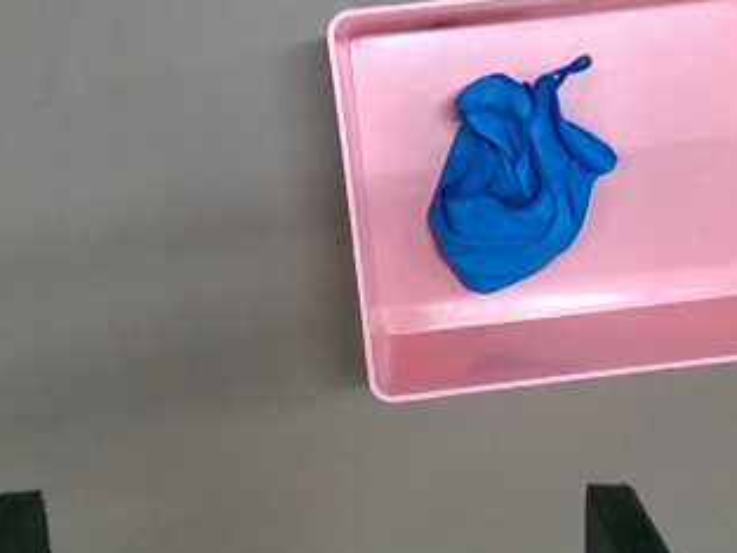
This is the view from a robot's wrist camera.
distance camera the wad 60.8 centimeters
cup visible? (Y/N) N
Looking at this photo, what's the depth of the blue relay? blue relay not found
